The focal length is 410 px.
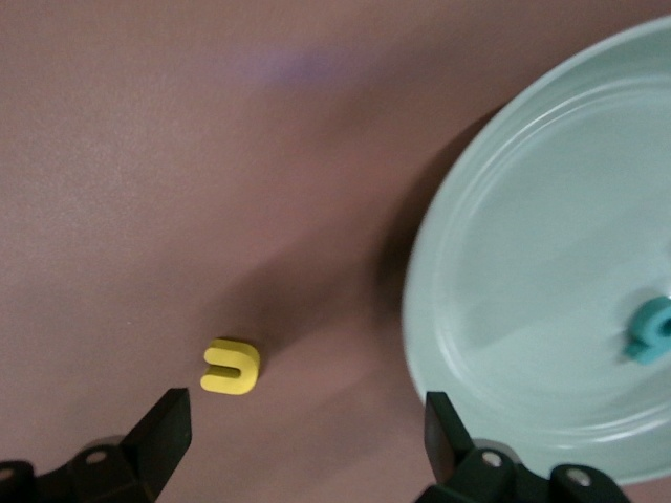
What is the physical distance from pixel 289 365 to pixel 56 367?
0.353ft

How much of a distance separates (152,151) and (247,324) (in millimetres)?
82

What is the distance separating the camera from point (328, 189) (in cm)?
16.4

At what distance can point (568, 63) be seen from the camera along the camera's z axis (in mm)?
133

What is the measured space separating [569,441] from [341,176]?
0.571 ft

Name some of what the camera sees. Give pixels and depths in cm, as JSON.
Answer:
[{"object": "green plate", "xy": [525, 262], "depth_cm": 17.5}, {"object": "teal letter", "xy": [652, 331], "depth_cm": 18.5}]

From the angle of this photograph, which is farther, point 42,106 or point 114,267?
point 114,267

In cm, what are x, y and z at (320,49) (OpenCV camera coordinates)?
(-0.6, -7.4, 14.7)

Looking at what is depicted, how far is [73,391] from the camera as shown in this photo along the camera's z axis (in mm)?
190

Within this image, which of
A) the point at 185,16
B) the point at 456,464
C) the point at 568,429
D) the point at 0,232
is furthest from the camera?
the point at 568,429

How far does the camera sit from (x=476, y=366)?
0.19 meters

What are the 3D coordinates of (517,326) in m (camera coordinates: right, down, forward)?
(0.082, 0.034, 0.185)

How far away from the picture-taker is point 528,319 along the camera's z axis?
0.604 feet

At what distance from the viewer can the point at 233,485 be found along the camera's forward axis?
0.703 ft

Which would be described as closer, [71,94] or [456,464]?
[456,464]

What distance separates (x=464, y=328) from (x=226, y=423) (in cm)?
12.5

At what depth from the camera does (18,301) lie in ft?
0.57

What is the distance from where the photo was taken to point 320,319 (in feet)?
0.60
